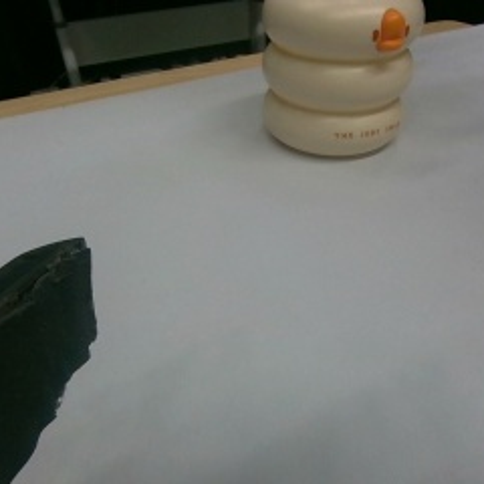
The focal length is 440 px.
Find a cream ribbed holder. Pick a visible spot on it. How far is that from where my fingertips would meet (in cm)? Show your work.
Where the fingertips would meet: pixel (301, 271), depth ≈ 11.4 cm
Cream ribbed holder: pixel (337, 55), depth ≈ 25.8 cm
Forward = object depth − fingertip depth = 25.8 − 11.4 = 14.4 cm
Right of the fingertips ≈ 3.4 cm
Down from the fingertips ≈ -11.8 cm
Total distance = √(forward² + right² + down²) = √(14.4² + 3.4² + (-11.8)²) = 18.9 cm
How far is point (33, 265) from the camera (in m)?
0.075
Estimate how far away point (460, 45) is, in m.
0.504
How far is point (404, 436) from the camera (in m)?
0.155
